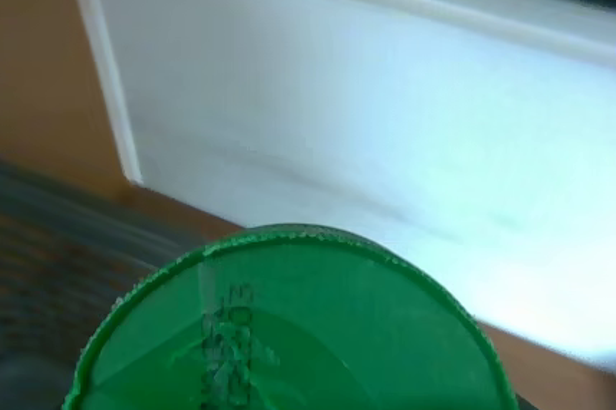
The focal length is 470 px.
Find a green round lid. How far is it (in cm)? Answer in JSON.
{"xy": [287, 366], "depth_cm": 6.5}
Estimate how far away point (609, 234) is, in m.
0.489
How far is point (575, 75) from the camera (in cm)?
41.0
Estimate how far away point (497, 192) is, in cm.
51.4
